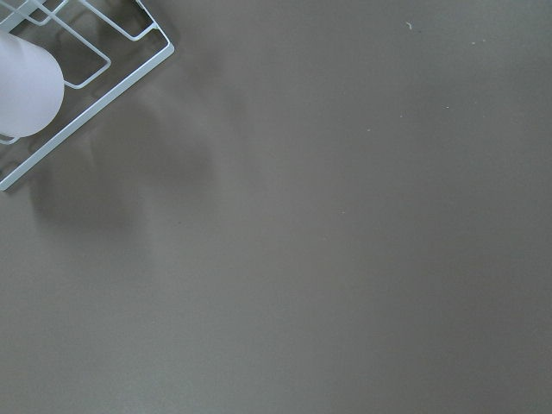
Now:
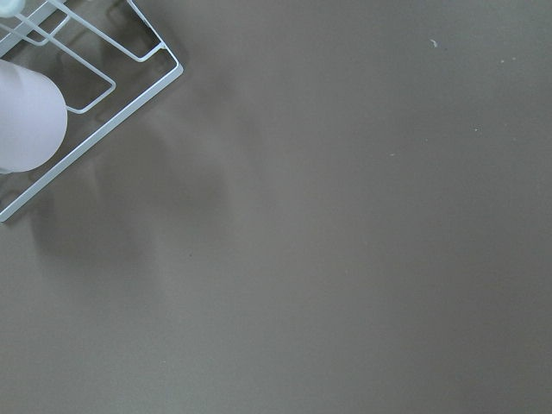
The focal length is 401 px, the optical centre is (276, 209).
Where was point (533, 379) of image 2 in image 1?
[498, 340]
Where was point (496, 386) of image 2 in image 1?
[463, 347]
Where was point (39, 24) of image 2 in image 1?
[43, 3]
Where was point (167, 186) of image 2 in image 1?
[158, 158]
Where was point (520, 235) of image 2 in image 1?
[487, 205]
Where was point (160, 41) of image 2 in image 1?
[153, 22]
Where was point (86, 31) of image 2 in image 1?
[85, 11]
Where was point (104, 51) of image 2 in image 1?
[101, 31]
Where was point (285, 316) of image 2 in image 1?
[266, 280]
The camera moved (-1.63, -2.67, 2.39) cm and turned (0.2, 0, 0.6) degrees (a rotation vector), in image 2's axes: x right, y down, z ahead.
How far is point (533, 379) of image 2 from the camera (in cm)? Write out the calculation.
In image 1: (498, 340)
Lens distortion: small
Without the rotation = (498, 340) rotated by (-0.2, 0, -0.6) degrees = (500, 339)
Disparity in y = 339 - 379 = -40 px
Pixels from centre = 339 - 209 = 130 px
Depth = (focal length * move down - pixels from centre * move ahead) / disparity = (401 * (-2.67) - 130 * 2.39) / (-40) = (-1070.67 - 310.7) / (-40) = -1381.37 / (-40) = 34.5 cm
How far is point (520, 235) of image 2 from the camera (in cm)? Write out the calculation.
In image 1: (487, 205)
Lens distortion: small
Without the rotation = (487, 205) rotated by (-0.2, 0, -0.6) degrees = (487, 204)
Disparity in x = 487 - 520 = -33 px
Pixels from centre = 487 - 276 = 211 px
Depth = (focal length * move right - pixels from centre * move ahead) / disparity = (401 * (-1.63) - 211 * 2.39) / (-33) = (-653.63 - 504.29) / (-33) = -1157.92 / (-33) = 35.1 cm
